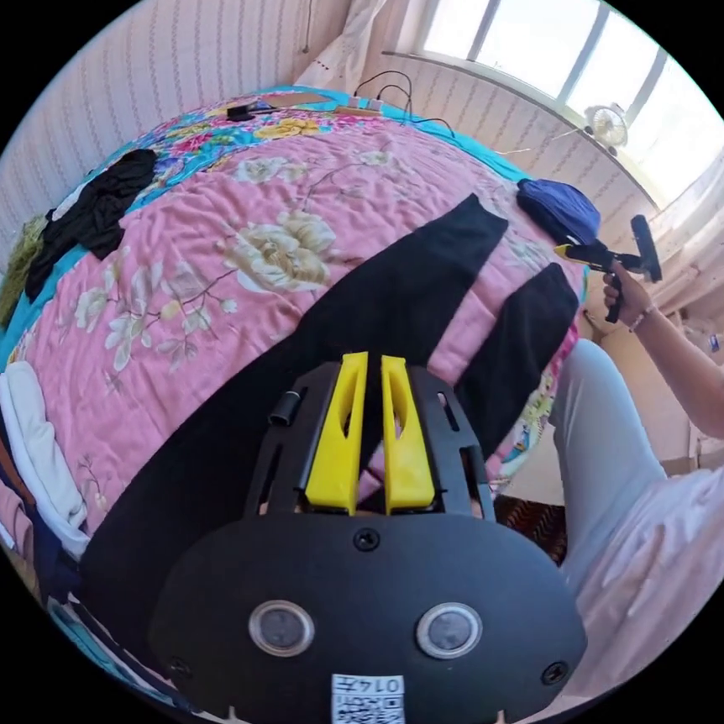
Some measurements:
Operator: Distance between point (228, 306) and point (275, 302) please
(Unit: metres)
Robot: 0.066 metres
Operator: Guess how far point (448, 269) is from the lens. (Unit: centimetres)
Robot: 31.0 centimetres
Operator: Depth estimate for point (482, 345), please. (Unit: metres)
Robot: 0.290 metres
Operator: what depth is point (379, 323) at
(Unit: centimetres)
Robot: 27.3 centimetres
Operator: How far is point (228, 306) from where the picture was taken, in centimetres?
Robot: 27.7 centimetres
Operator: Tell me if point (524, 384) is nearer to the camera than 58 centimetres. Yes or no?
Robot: Yes
